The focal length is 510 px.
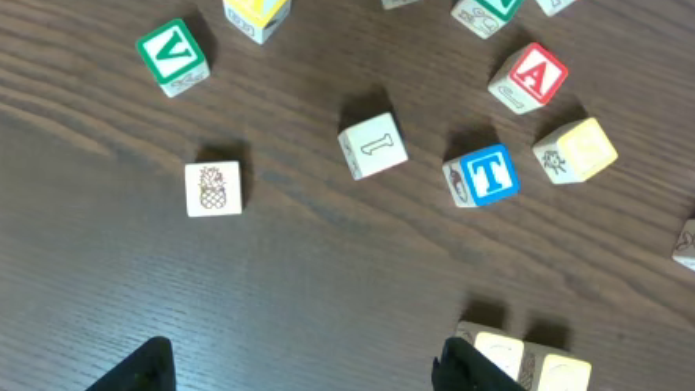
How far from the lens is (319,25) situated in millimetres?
328

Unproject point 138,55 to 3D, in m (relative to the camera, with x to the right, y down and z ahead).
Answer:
(-0.131, -0.088, 0.308)

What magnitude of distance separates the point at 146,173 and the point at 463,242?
207 millimetres

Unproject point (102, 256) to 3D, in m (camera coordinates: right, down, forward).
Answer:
(-0.150, 0.038, 0.300)

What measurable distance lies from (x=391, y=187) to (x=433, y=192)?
28mm

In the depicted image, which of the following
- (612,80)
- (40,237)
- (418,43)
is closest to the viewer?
(40,237)

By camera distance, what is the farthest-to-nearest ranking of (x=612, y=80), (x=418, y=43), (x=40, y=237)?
(x=612, y=80) > (x=418, y=43) > (x=40, y=237)

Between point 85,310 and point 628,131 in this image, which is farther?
point 628,131

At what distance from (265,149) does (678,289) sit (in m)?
0.29

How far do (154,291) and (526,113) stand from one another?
0.27 meters

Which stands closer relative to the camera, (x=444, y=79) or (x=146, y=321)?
(x=146, y=321)

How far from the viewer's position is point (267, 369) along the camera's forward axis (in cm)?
31.5

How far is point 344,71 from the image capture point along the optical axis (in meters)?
0.33

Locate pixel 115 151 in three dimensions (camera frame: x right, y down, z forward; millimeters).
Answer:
(-144, -27, 303)

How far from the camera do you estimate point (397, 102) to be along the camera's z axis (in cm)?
33.5

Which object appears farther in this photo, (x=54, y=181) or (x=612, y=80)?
(x=612, y=80)

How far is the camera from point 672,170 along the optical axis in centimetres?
36.6

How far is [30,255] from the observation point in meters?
0.29

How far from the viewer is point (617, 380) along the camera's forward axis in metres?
0.35

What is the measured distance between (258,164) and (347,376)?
5.70 inches

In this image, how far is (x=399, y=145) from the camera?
0.990ft

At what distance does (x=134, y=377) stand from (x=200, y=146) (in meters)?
0.25

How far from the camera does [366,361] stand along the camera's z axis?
0.33 metres
